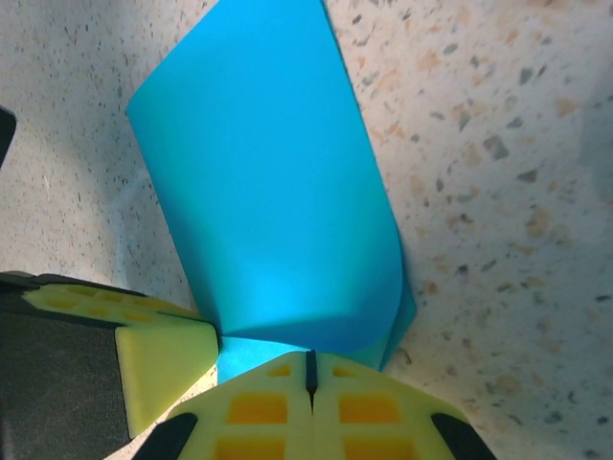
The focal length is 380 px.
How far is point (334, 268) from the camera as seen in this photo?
0.100m

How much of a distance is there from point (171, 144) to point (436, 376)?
0.116 metres

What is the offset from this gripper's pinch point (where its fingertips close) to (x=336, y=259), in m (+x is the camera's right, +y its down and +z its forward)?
(0.006, -0.028, 0.006)

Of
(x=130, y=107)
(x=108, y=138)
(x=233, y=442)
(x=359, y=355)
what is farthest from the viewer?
(x=108, y=138)

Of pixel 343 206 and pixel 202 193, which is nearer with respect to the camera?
pixel 343 206

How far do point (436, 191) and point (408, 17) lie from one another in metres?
0.036

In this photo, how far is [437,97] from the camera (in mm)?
75

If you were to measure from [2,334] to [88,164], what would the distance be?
12.2cm

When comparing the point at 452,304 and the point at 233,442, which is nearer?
the point at 233,442

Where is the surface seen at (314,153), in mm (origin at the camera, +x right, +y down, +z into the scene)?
(2, -21, 97)

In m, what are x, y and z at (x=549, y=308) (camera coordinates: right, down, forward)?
(0.045, 0.014, 0.069)

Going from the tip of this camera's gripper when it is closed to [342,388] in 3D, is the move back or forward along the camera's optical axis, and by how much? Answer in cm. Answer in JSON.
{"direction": "back", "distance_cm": 2.2}

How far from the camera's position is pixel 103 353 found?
0.356ft

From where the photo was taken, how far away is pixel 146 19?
0.449ft

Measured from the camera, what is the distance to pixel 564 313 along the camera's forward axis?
67 millimetres

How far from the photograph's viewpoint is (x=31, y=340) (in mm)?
103

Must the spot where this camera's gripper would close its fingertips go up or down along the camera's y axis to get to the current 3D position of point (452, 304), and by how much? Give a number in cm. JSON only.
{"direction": "up", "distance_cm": 1.9}

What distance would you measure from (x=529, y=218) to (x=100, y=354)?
0.378 ft

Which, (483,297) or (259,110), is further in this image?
(259,110)

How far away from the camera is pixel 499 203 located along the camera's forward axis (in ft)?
0.233

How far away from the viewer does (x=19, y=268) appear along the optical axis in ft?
1.175

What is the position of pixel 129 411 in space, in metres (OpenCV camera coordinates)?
(-0.054, 0.054, 0.112)

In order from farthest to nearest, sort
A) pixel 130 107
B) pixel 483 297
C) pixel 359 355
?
pixel 130 107 → pixel 359 355 → pixel 483 297

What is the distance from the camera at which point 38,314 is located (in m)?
0.105

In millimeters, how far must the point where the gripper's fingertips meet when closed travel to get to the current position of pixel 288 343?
26

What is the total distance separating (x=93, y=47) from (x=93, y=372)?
0.471 ft
